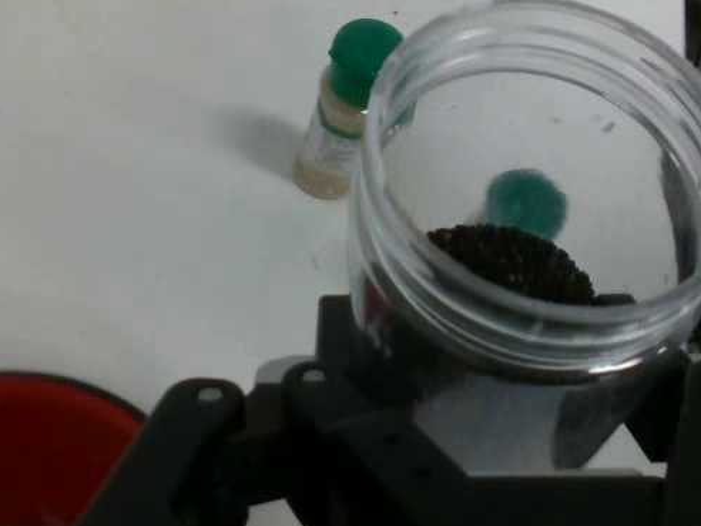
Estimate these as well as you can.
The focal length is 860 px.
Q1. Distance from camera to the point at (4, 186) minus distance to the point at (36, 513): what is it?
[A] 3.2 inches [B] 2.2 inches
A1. [A]

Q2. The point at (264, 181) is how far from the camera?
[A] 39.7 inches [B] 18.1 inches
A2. [B]

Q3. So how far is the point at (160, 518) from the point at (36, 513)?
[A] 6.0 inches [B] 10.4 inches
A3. [B]

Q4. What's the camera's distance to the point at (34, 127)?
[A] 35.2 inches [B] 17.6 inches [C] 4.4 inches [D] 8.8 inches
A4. [B]

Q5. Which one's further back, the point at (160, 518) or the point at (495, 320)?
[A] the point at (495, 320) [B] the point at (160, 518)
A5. [A]

